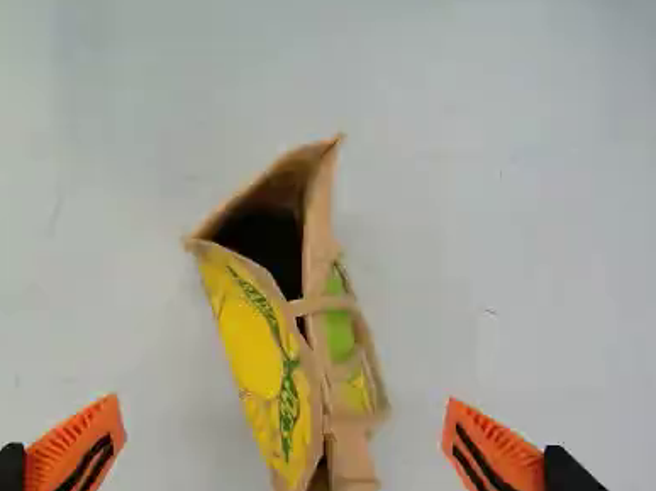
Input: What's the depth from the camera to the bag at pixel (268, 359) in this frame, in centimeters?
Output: 53.7
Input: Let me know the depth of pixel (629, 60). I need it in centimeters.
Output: 90.9
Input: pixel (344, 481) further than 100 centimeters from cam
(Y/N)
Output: N
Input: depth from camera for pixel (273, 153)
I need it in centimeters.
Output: 78.8
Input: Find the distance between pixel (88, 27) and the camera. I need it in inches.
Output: 31.7
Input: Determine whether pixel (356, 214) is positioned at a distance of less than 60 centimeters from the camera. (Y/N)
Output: N
